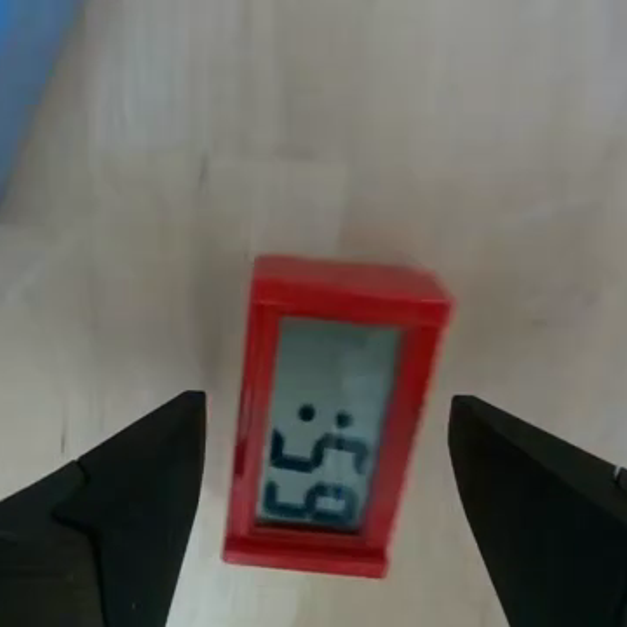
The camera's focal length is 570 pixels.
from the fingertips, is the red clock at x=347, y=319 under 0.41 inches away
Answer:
no
